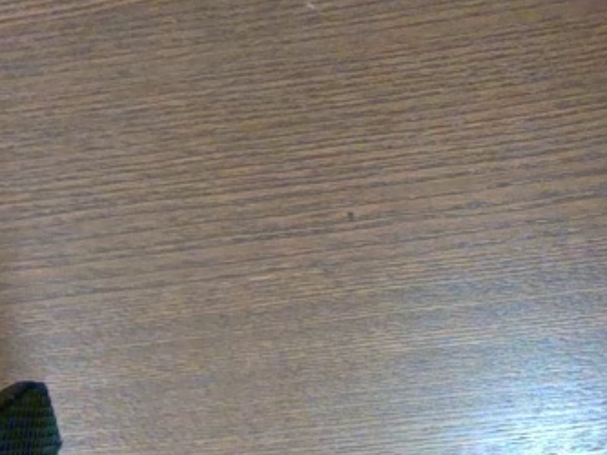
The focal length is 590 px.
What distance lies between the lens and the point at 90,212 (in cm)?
22.7

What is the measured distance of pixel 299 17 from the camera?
0.208m

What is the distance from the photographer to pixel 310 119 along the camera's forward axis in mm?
214

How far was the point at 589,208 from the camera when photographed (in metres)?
0.210

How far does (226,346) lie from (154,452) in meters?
0.054

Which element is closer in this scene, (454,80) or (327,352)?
(454,80)

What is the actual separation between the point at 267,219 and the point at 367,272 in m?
0.042

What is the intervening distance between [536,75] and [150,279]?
161 mm

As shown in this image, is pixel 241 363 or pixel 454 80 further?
pixel 241 363

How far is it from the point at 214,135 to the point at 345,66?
0.178 feet

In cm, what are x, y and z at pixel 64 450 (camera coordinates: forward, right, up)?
(24.5, -9.5, -8.9)

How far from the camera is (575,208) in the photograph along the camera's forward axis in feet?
0.690

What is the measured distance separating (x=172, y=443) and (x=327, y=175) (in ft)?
0.403

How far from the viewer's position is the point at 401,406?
0.751 feet

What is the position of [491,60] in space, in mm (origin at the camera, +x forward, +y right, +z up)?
(204, 67, 59)

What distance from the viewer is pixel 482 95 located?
20.7cm

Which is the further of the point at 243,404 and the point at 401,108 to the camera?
the point at 243,404

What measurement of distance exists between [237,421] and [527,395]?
11.2cm

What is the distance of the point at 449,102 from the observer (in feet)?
0.683

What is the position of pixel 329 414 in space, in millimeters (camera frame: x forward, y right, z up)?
(232, 10, -72)

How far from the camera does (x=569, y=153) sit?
0.207 meters
